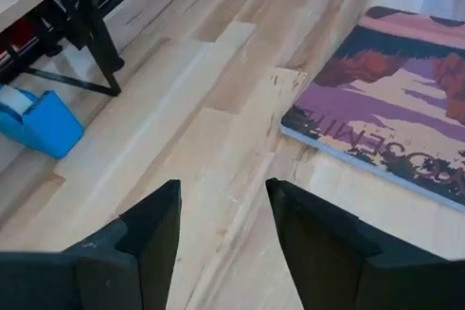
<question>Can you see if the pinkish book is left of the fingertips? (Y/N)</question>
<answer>N</answer>
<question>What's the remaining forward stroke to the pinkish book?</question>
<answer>17.5 centimeters</answer>
